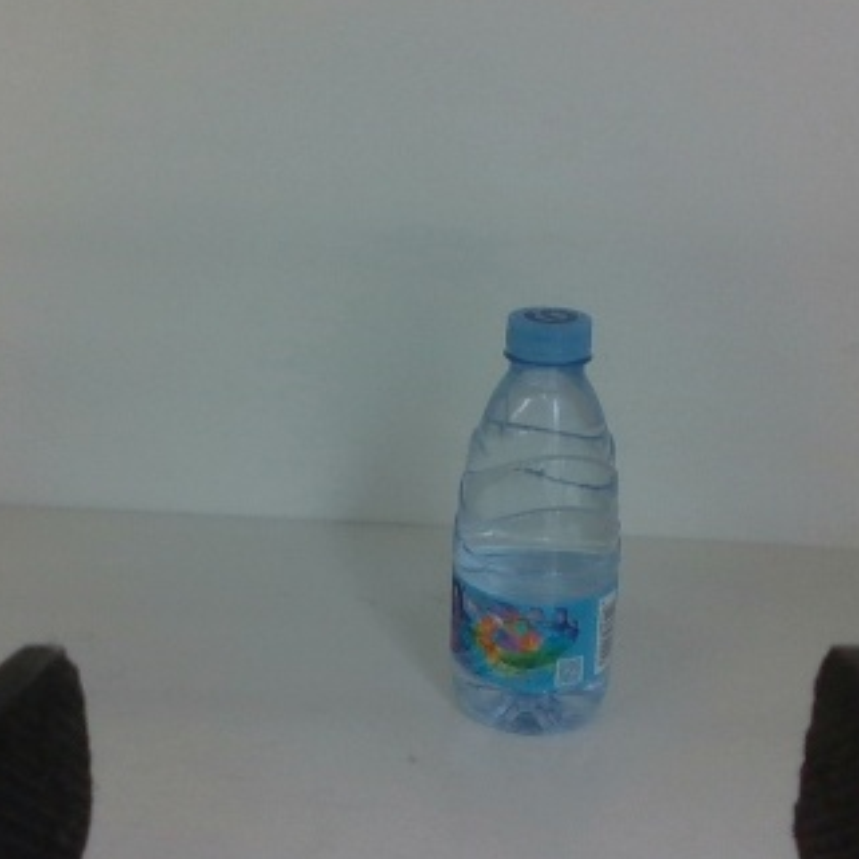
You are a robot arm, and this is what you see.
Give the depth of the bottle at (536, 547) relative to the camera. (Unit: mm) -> Its depth is about 459mm.
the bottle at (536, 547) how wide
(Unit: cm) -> Around 6.2cm across.
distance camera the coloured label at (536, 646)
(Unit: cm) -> About 46.5cm from the camera.
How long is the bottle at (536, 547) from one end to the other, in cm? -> I'd put the bottle at (536, 547) at 16.7cm.
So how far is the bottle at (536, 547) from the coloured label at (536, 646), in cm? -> 3.9cm
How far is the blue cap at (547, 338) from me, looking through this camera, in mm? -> It's 439mm away.
